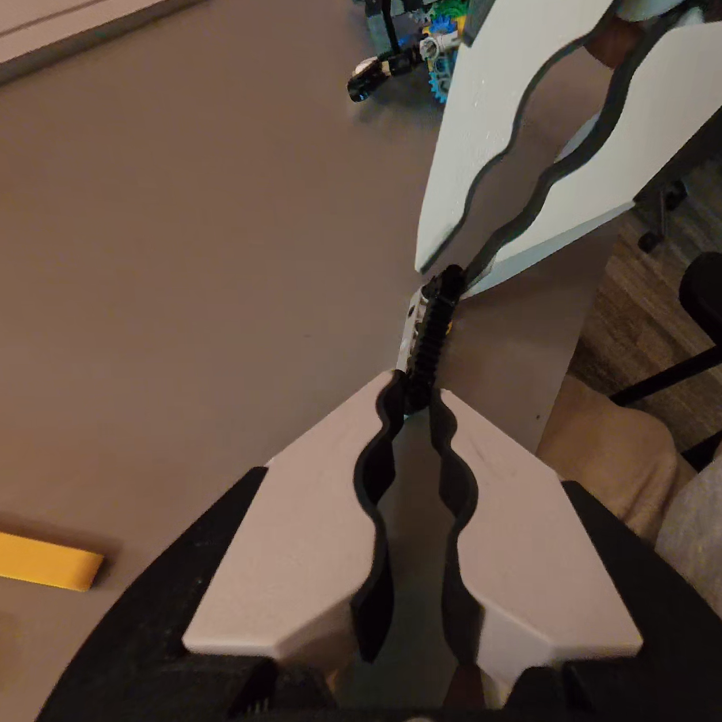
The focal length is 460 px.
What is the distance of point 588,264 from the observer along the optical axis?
0.24 m

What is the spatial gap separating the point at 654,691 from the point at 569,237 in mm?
134

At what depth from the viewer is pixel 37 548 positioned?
0.10m

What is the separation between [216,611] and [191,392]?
80 mm

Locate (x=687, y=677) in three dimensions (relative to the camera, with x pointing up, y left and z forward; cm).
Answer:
(-4.1, -4.2, 4.9)

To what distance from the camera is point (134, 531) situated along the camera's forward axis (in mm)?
117

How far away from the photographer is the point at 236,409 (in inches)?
5.53

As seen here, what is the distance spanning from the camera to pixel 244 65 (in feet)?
0.67

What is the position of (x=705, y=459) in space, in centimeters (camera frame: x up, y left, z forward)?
(-8.9, -31.4, 37.3)

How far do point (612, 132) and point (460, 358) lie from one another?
0.281 feet

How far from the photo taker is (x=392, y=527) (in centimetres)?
14.0

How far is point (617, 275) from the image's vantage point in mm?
1578

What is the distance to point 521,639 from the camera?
5.8cm

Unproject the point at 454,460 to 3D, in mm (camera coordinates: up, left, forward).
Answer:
(-22, -21, 98)

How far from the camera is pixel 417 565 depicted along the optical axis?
0.450ft
